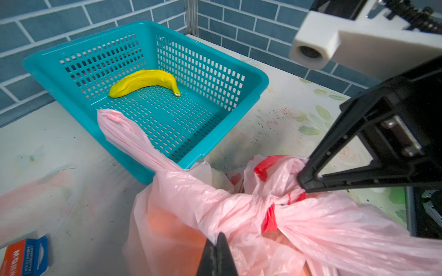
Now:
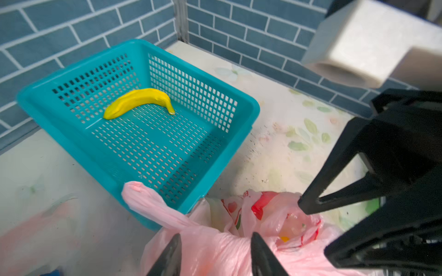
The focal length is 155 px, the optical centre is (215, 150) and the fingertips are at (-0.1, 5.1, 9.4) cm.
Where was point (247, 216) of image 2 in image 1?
[250, 180]
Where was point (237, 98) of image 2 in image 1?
[245, 71]
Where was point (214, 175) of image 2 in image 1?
[214, 138]
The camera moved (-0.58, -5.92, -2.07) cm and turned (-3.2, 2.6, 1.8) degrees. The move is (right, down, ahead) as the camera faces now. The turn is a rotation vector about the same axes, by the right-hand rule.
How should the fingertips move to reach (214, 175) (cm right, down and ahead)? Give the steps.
In image 1: (214, 138)
Lens distortion: small
Without the rotation = (214, 138) rotated by (3.2, -2.6, -1.8) degrees = (206, 129)
Shift in y = 129 - 175 = -46 px
Pixels from centre = 129 - 150 = -21 px
Depth = (focal length × move down - pixels from centre × move ahead) / shift = (155 × (-5.92) - (-21) × (-2.07)) / (-46) = (-917.6 - 43.47) / (-46) = -961.07 / (-46) = 20.9 cm
Right of the camera ≈ -0.1 cm
Down from the camera ≈ 3.1 cm
Offset = (right, down, depth) - fingertips = (-0.1, 3.1, 20.9) - (-0.1, 5.1, 9.4) = (0.0, -2.0, 11.5) cm
If I closed now, would that point be between the fingertips? no
